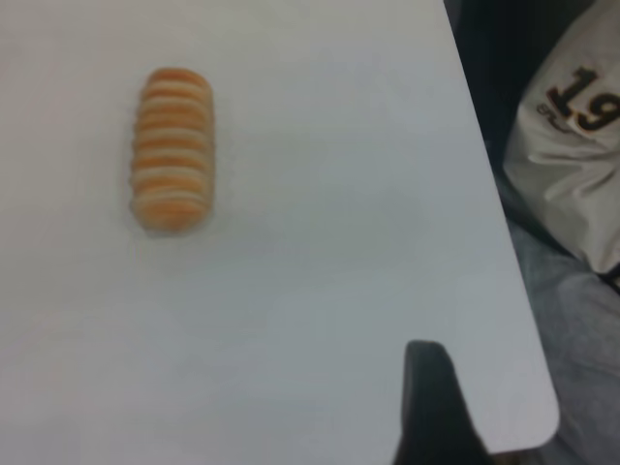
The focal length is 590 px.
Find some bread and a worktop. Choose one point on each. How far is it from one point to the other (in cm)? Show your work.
Bread: pixel (172, 147), depth ≈ 45.8 cm
Worktop: pixel (320, 243), depth ≈ 48.7 cm
Offset across the image ≈ 13.7 cm
Depth offset = 48.7 - 45.8 = 2.9 cm
Total distance = √(offset across the image² + depth offset²) = √(13.7² + 2.9²) = 14.0 cm
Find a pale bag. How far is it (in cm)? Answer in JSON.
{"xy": [572, 145], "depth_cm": 66.2}
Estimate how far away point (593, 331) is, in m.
0.668
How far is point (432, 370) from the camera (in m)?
0.109
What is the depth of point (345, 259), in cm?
48.4
